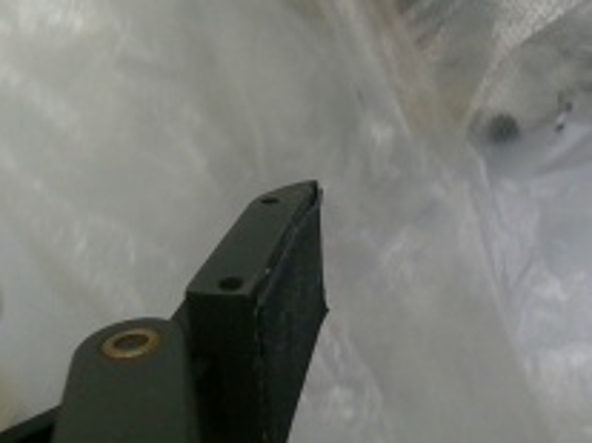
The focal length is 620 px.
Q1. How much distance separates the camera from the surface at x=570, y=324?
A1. 13.2 cm

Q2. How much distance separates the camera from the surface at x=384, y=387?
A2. 11.5 cm

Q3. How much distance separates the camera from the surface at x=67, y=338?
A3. 14.4 cm

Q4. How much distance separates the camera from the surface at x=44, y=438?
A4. 6.8 cm

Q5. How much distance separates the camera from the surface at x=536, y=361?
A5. 12.1 cm

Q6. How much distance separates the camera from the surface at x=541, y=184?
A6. 15.8 cm

